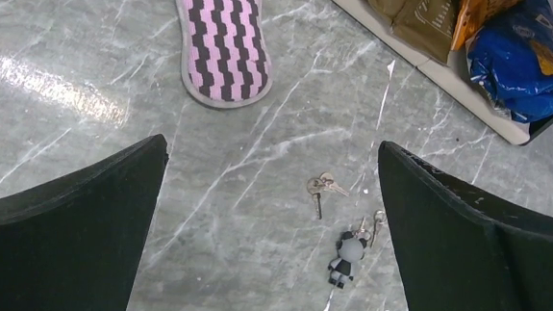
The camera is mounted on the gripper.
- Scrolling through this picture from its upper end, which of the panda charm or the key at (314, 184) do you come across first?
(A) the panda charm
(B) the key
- B
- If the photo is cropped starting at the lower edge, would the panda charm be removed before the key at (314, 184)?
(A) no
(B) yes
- B
